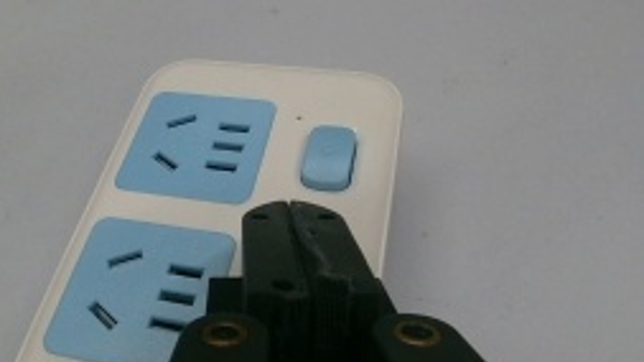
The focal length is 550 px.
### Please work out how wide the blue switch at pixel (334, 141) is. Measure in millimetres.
11mm

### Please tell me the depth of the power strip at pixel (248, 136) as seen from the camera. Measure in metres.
0.136m

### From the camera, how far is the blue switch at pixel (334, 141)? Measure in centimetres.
13.0cm

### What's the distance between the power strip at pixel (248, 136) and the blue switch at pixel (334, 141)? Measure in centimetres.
2.1cm

